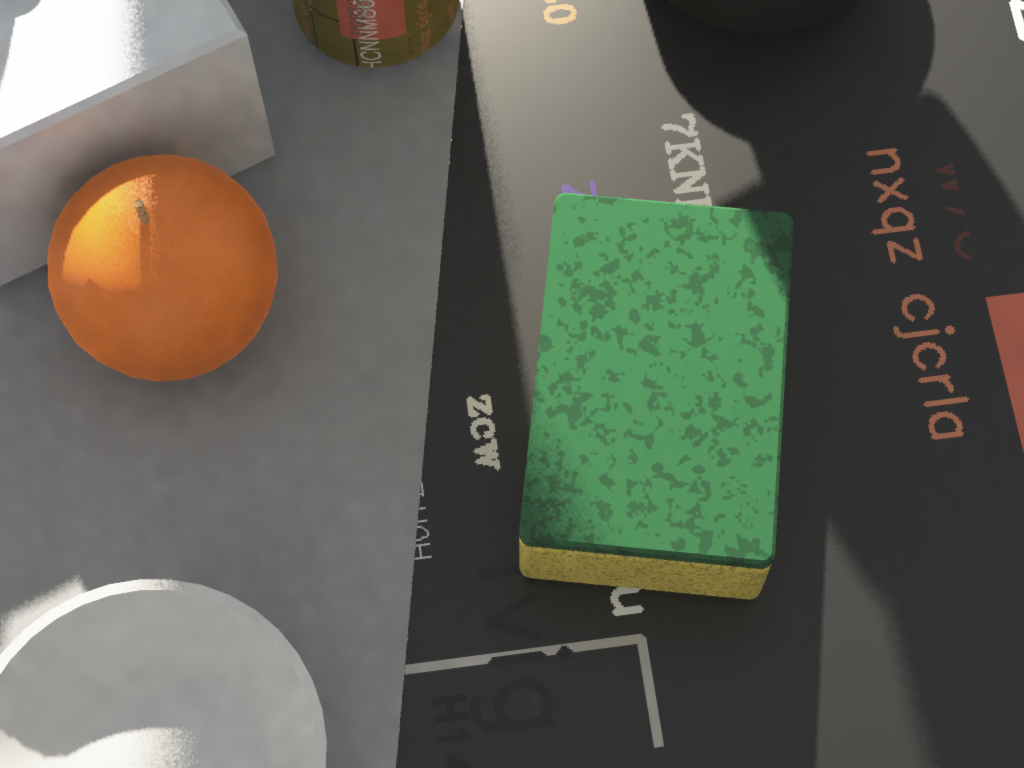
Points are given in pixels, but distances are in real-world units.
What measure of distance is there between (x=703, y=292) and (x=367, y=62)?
0.137 meters

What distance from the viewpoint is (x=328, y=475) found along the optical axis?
57.6cm

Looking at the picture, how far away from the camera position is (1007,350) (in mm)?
591

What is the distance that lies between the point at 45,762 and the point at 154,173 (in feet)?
0.536

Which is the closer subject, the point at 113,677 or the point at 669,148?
the point at 113,677

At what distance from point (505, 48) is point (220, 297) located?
0.142 m

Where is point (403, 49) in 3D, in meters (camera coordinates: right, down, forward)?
(-0.034, -0.103, 0.615)

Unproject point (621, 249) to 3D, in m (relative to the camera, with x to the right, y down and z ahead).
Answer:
(0.031, -0.038, 0.564)

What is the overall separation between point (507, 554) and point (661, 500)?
0.182 feet

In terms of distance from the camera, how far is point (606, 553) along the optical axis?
1.754 ft

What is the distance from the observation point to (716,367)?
55.0 cm

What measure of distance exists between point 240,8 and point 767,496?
0.781 ft

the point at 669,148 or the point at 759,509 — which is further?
the point at 669,148

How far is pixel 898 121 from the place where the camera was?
0.620 meters

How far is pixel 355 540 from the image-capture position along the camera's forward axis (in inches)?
22.39

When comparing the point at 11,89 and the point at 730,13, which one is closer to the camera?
the point at 11,89

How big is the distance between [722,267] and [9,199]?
0.202 m

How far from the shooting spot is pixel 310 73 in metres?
0.627

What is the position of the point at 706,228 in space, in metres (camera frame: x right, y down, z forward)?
(0.055, -0.044, 0.566)

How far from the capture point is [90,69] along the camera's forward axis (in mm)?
544

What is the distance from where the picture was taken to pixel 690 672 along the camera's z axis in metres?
0.555
